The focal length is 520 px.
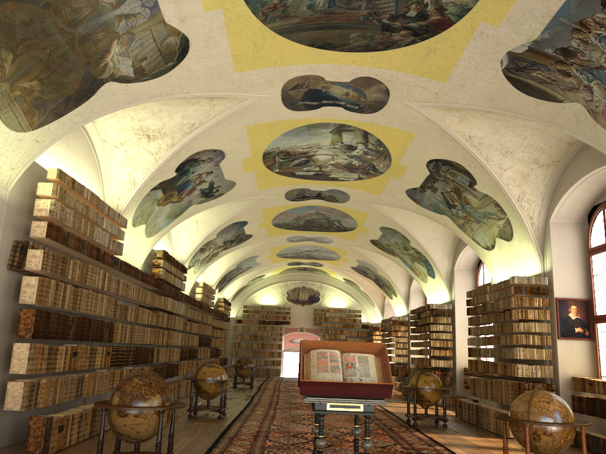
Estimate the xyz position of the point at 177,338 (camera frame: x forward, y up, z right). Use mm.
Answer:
(19385, -3734, -4646)

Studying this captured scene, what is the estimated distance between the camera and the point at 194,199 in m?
16.4

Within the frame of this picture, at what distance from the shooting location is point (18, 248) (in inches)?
361

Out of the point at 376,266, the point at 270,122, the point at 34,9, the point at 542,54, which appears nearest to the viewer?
the point at 34,9

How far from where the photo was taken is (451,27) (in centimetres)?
893

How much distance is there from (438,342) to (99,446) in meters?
15.5

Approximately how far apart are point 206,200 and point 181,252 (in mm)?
4557

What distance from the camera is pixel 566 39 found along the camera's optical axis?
8.17 metres

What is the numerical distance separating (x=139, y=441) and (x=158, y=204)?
27.6ft

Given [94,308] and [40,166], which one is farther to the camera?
[94,308]

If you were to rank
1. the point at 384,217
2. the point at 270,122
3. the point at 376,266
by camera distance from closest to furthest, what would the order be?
the point at 270,122
the point at 384,217
the point at 376,266

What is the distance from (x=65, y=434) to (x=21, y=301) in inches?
94.1

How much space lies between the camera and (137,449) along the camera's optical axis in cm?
744

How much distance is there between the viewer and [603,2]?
23.8 ft

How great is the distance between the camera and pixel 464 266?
20858 millimetres

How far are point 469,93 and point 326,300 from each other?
28801mm

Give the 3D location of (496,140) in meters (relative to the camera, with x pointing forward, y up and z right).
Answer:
(12.25, 2.25, 4.52)

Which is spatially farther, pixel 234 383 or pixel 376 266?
pixel 376 266

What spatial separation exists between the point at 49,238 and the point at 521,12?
8.51m

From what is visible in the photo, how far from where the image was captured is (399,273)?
28.4m

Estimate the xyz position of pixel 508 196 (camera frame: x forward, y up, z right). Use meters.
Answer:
(13.18, 1.03, 5.17)

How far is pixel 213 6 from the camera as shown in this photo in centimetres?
841

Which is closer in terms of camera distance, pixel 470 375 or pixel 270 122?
pixel 270 122
